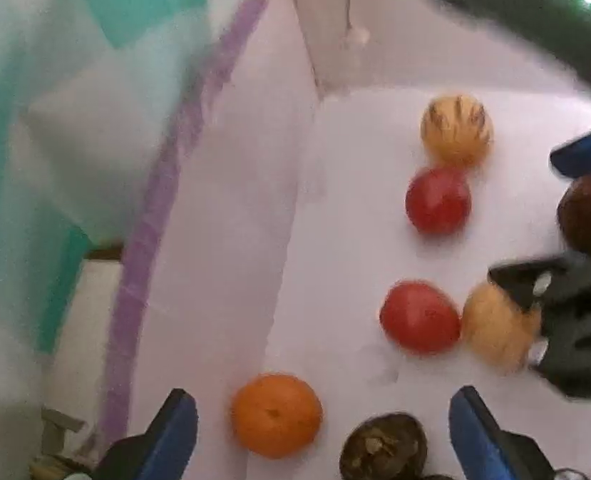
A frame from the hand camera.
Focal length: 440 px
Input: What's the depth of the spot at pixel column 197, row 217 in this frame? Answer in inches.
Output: 6.9
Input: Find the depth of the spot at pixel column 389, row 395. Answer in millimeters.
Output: 198
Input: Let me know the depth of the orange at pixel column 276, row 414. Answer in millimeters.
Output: 179
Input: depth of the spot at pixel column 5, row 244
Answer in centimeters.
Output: 12.9
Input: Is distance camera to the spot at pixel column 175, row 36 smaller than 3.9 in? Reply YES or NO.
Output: NO.
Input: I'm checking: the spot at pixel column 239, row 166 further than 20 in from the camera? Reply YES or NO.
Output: NO.
